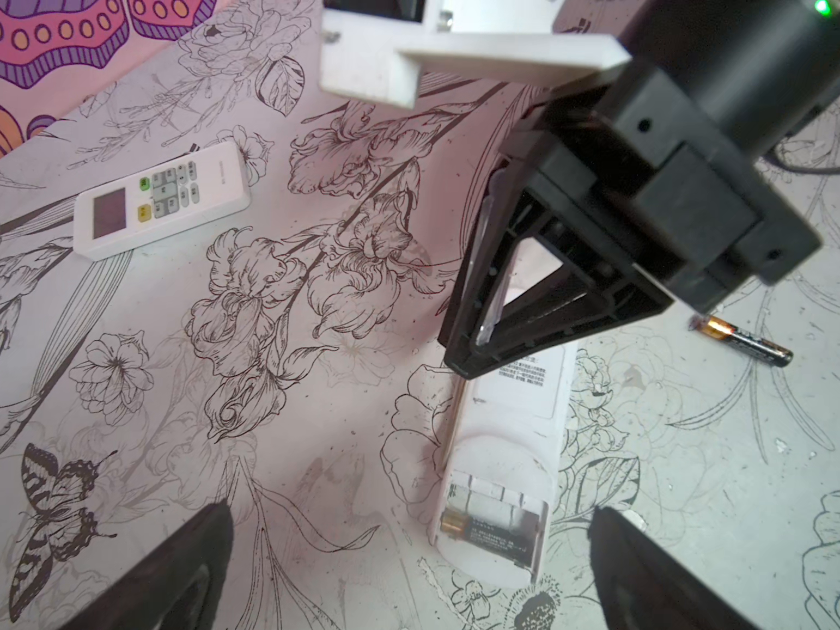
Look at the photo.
If I put my fingers on the left side of the seated battery @ <482, 528>, from the camera's view, are they between the seated battery @ <482, 528> and the face-up remote @ <162, 198>? -> yes
To tow the loose battery @ <742, 340> farther from the face-down remote @ <504, 453>, which way should the robot drag it, right or left? -> right
If the image were mistakenly rotated 180 degrees, which side of centre would the face-up remote @ <162, 198> land on, right or left? -> right
Which way, left or right in the camera view, would the seated battery @ <482, 528> need to slide to close the horizontal gap with the loose battery @ <742, 340>? -> right
